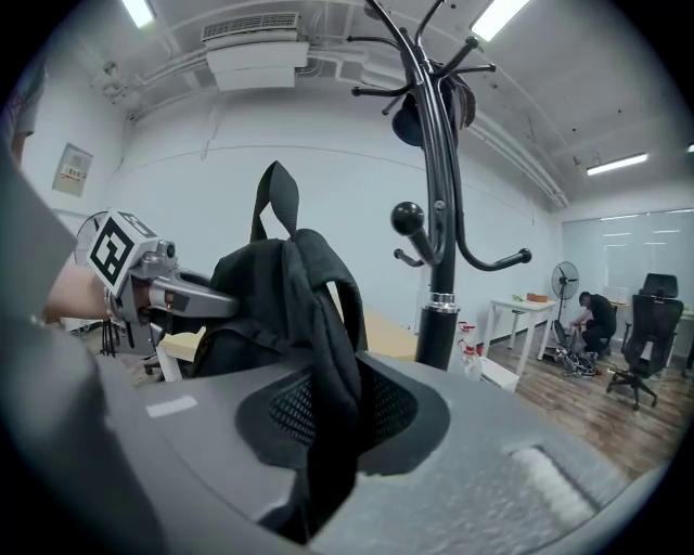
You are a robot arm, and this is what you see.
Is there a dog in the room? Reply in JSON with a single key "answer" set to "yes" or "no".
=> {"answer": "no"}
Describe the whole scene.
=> This is a fisheye view of a bright room with white walls, a wood-look floor and ceiling lights. A black bag with straps is in front of the camera, next to a black coat stand, and another gripper with a black-and-white marker reaches toward the bag from the left. In the background on the right, a person in dark clothes is low down near a fan and a black office chair.
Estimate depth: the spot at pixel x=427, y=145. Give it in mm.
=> approximately 187 mm
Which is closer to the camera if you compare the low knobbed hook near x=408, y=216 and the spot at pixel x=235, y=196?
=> the low knobbed hook near x=408, y=216
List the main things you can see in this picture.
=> A black bag, a black coat stand, a gripper with a black-and-white marker, white tables, fans, an office chair, a person in dark clothes and ceiling lights.
